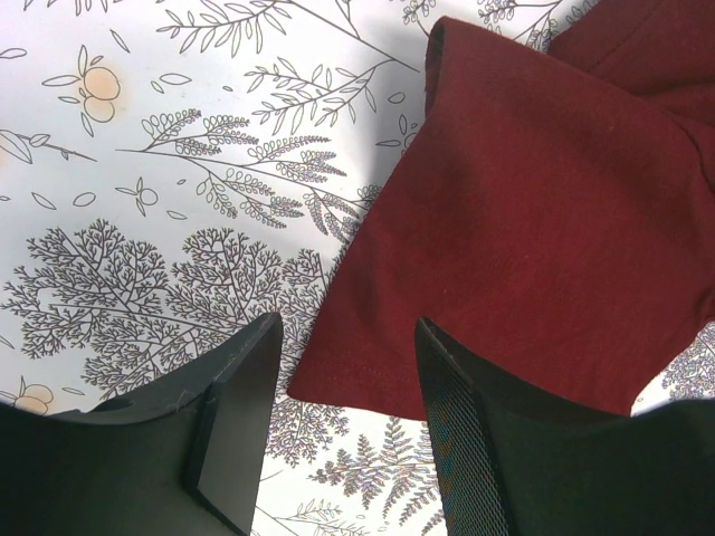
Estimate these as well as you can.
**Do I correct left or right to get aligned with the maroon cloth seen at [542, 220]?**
right

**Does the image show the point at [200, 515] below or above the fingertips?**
below

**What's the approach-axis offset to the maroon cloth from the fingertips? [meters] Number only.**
0.048

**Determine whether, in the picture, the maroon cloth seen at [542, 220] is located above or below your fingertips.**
above

